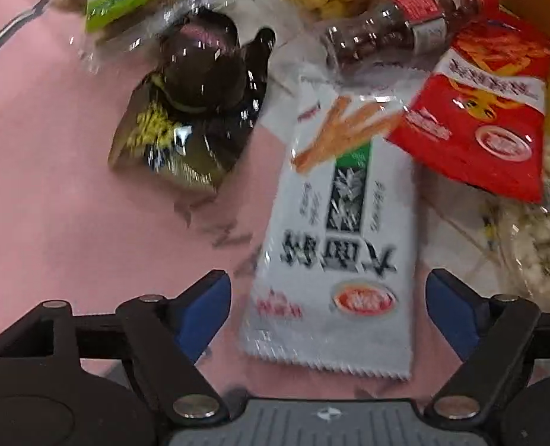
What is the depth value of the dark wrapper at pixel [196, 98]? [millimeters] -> It's roughly 190 mm from the lens.
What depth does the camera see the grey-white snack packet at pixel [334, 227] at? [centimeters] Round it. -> About 17 cm.
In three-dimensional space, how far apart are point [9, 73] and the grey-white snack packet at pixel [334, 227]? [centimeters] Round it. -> Straight line: 24 cm.
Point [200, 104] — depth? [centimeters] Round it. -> Somewhere near 19 cm.
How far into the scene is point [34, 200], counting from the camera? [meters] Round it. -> 0.21 m.
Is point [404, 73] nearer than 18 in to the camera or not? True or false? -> true
